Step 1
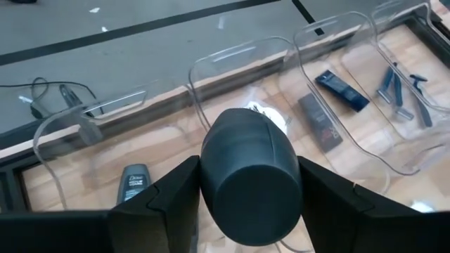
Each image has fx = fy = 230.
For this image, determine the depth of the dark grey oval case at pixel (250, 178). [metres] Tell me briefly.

0.072 m, roughly.

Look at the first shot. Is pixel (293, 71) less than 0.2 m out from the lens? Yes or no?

no

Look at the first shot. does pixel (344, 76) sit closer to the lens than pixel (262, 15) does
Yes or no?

yes

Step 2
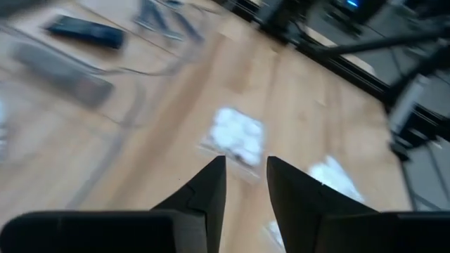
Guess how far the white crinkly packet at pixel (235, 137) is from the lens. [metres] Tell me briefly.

Close to 0.321 m.

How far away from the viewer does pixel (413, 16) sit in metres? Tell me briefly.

4.378 m from the camera.

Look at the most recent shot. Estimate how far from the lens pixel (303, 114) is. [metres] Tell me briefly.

Roughly 0.449 m.

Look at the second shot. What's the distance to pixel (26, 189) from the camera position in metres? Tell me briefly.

About 0.212 m.

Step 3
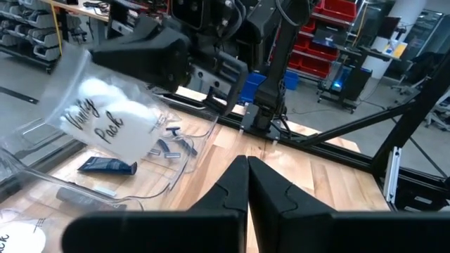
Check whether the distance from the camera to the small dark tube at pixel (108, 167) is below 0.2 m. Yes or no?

no

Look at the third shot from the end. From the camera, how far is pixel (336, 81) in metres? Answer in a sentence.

It's 0.439 m away.

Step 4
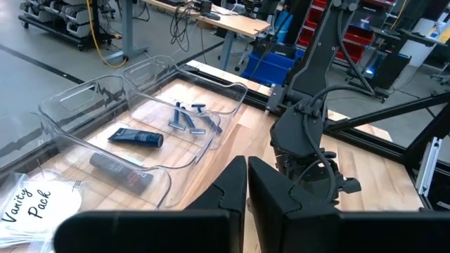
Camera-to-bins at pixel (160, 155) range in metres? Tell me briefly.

Approximately 0.456 m.

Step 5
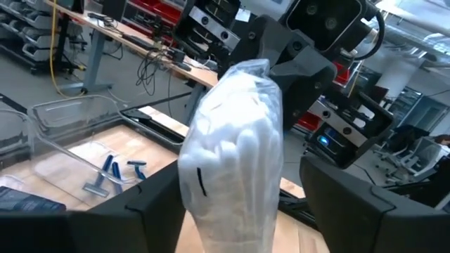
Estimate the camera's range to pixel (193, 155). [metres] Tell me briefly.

Looks like 0.071 m.

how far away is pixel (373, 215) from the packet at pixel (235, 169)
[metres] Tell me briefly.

0.040 m or so.

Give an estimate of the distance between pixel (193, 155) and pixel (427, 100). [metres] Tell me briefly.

Approximately 6.088 m.

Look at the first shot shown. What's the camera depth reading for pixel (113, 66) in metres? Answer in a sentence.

Pixel (113, 66) sits about 1.351 m away.

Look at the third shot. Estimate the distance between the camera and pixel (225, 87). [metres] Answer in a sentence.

It's roughly 0.219 m from the lens.

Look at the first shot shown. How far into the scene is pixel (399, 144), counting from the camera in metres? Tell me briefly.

Around 0.425 m.

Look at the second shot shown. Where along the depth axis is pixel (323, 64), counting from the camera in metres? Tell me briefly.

Estimated at 0.601 m.

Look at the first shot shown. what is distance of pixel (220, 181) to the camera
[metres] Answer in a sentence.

Pixel (220, 181) sits about 0.073 m away.

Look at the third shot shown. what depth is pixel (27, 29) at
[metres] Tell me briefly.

Depth: 2.342 m.

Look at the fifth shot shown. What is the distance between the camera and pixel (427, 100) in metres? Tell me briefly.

Close to 4.562 m.

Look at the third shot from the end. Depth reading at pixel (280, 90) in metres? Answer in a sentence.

It's roughly 0.633 m from the lens.

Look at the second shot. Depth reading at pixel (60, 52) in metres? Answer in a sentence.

The depth is 0.308 m.

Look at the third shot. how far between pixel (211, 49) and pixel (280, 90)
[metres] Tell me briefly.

~0.418 m

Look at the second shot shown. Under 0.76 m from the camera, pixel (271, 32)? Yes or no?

yes

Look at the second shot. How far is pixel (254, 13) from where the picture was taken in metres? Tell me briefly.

Roughly 0.577 m from the viewpoint.

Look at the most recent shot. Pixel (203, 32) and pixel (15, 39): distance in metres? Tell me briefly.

3.195 m or so.

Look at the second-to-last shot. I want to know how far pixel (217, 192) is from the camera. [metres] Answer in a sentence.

That's 0.069 m.

